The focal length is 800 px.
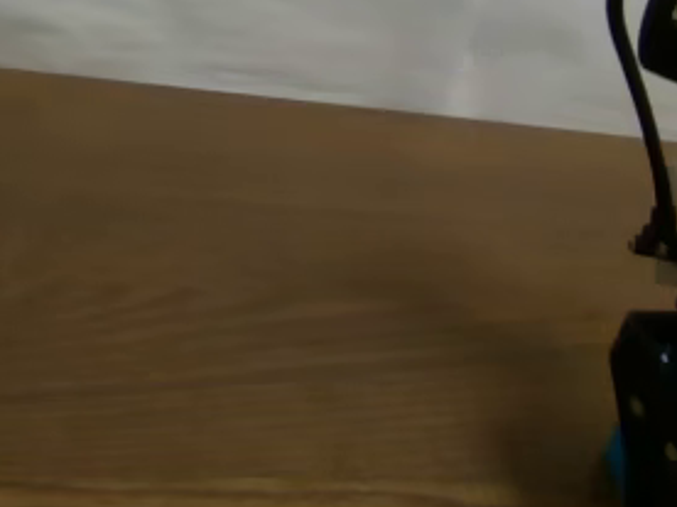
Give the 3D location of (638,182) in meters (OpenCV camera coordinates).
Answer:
(0.237, -0.057, 0.641)

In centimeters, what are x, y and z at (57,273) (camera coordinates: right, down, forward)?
(-14.3, 1.0, 39.7)

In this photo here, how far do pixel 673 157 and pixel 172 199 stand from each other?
0.448m

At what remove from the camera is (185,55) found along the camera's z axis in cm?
60.2

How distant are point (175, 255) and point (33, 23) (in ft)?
0.850

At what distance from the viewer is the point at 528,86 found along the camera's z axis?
673 mm

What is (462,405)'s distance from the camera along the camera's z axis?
38.3 cm

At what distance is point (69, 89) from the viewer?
57.2cm

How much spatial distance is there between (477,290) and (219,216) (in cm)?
15.7

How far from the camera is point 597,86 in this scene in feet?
2.246

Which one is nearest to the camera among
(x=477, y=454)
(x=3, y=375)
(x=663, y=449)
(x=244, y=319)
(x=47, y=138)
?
(x=663, y=449)

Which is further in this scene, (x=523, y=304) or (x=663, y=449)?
(x=523, y=304)

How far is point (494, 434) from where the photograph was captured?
37.2 cm

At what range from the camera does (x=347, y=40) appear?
0.620 metres

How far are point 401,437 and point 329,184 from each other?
0.219 metres

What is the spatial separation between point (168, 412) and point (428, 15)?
0.404 meters

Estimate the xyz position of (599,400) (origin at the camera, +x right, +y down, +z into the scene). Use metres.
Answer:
(0.129, 0.072, 0.408)

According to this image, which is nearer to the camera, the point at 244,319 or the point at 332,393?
the point at 332,393

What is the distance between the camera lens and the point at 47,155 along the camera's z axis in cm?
48.9

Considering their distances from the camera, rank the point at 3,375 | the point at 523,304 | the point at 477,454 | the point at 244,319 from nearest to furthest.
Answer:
1. the point at 3,375
2. the point at 477,454
3. the point at 244,319
4. the point at 523,304

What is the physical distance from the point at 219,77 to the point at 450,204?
0.700ft

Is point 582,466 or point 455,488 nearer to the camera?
point 455,488

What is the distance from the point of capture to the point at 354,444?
1.144ft
